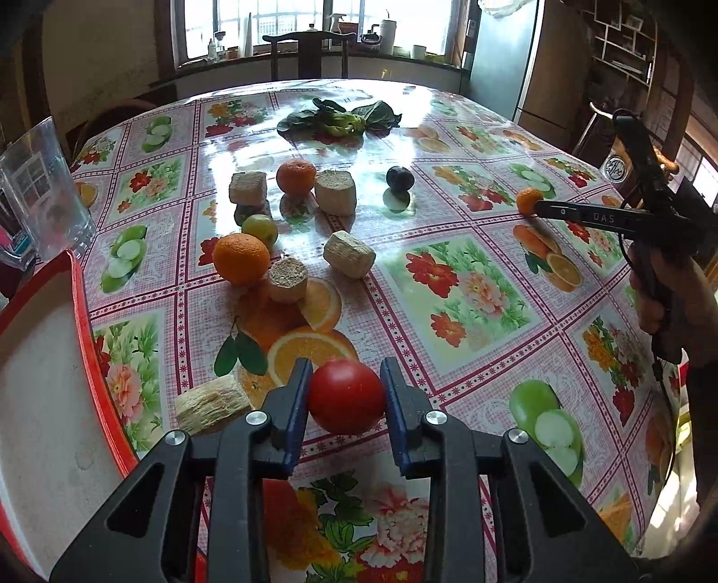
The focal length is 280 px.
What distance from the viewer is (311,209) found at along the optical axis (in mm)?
228

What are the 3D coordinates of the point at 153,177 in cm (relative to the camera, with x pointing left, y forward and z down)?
(23.6, 25.9, -14.4)

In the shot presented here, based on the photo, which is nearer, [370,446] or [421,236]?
[370,446]

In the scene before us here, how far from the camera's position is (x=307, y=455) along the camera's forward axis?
11.3 cm

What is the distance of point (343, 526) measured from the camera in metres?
0.092

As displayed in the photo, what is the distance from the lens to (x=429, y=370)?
0.143 m

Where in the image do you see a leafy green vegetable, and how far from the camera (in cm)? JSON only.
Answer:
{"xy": [341, 117], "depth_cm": 30.5}

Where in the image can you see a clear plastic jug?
[42,189]

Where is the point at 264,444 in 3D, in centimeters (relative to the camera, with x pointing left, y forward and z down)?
(2.4, 7.1, 4.5)

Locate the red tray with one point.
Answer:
(45, 374)

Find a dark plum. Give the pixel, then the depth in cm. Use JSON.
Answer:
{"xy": [400, 179], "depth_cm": 24.0}

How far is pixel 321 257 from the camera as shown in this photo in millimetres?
192

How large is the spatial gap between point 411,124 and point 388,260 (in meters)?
0.308

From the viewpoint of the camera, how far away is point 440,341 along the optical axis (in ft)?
0.509

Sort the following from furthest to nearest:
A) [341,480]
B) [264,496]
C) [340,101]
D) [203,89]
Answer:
1. [203,89]
2. [340,101]
3. [341,480]
4. [264,496]

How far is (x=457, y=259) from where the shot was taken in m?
0.200

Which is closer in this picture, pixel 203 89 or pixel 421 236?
pixel 421 236

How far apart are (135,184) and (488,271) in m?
0.396

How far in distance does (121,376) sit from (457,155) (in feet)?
1.409

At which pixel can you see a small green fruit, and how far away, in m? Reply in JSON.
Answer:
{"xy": [260, 227], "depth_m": 0.178}

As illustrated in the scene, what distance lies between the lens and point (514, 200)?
0.273m

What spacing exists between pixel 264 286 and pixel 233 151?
225 mm

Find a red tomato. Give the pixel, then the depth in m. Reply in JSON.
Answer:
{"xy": [346, 395], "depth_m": 0.095}
